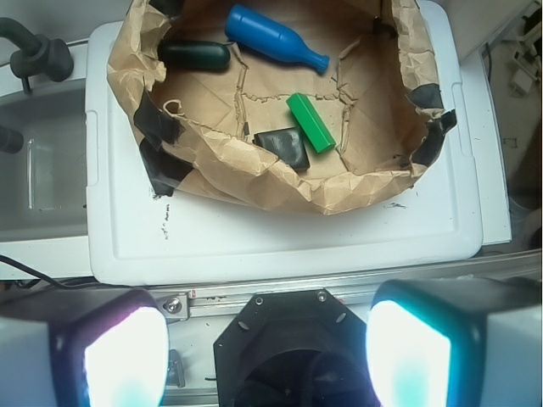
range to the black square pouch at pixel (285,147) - 268 mm.
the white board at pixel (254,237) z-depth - 288 mm.
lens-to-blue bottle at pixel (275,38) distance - 275 mm.
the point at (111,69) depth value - 213 mm.
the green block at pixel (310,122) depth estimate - 268 mm.
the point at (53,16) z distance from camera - 292 mm.
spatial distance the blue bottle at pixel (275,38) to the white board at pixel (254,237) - 203 mm.
